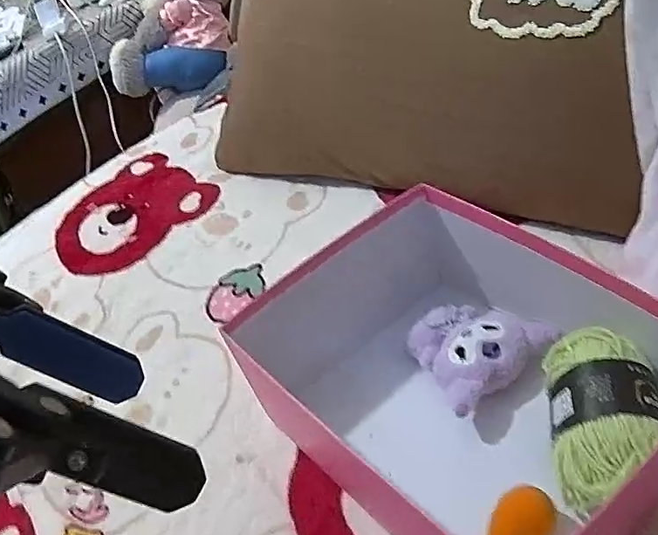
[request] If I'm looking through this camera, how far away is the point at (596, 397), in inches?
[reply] Approximately 14.7 in.
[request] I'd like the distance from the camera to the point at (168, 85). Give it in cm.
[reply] Approximately 127.1 cm.
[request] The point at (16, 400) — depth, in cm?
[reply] Approximately 12.4 cm.
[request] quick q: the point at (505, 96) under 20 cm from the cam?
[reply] No.
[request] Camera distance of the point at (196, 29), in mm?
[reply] Approximately 1256 mm.
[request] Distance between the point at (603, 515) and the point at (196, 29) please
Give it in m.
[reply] Approximately 1.222 m.
